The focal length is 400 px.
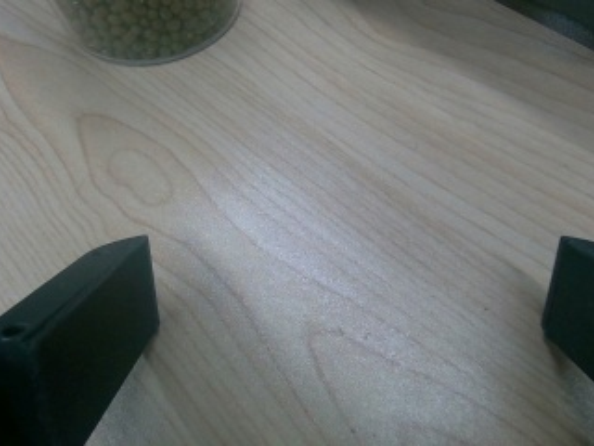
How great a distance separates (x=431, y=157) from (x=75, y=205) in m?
0.087

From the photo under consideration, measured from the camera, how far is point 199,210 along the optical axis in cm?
9.5

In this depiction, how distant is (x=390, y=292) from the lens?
3.32 inches

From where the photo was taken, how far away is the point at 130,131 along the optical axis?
10.7cm

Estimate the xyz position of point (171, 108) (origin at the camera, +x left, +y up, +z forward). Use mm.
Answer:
(34, 31, 110)

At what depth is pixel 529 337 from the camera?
7.9 centimetres

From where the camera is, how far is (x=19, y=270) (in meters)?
0.090

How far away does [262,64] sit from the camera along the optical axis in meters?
0.116

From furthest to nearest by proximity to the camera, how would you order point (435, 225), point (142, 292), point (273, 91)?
1. point (273, 91)
2. point (435, 225)
3. point (142, 292)

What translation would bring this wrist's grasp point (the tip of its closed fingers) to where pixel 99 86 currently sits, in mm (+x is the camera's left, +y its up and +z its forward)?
(69, 45, 3)

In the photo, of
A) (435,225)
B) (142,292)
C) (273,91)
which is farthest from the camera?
(273,91)

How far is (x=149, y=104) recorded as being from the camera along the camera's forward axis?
111 millimetres

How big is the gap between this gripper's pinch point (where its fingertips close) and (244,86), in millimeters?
53

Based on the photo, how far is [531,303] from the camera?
0.269ft

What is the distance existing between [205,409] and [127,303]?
25mm

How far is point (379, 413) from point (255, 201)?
5.2cm

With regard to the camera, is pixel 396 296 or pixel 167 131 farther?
pixel 167 131

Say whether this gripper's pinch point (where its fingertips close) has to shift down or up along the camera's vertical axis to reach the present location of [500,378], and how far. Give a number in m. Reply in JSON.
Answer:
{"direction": "down", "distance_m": 0.023}

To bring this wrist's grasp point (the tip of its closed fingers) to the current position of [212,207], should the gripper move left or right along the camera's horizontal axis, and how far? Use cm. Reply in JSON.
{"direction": "left", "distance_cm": 3.3}

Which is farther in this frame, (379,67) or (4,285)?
(379,67)

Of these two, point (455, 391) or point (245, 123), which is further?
point (245, 123)

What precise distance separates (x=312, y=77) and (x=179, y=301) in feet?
0.231

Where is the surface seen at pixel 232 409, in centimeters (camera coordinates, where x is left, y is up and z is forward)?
(1.2, -3.5, 7.5)

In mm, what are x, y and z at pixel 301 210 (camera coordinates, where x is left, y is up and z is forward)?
(-1, 3, 94)

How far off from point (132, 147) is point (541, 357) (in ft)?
0.342

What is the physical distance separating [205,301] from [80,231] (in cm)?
3.5

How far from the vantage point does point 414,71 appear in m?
0.113
